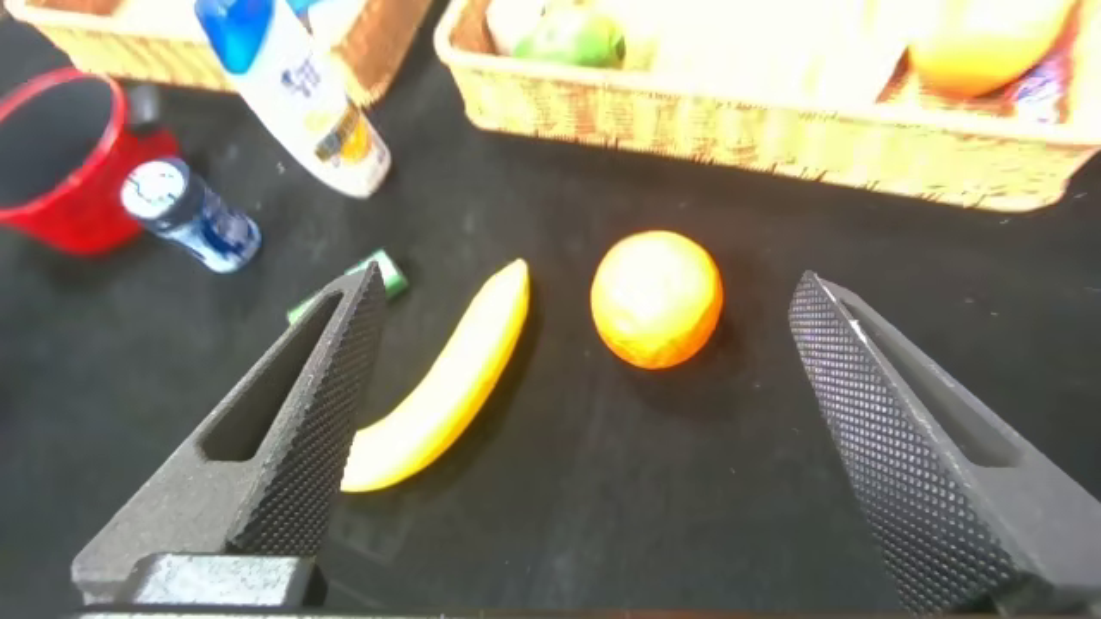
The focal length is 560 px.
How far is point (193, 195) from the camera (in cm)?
37.8
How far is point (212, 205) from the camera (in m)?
0.395
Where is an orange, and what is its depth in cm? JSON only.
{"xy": [659, 282], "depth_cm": 28.6}
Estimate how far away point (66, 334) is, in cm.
44.7
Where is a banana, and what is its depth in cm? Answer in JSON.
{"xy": [403, 441], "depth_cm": 31.2}
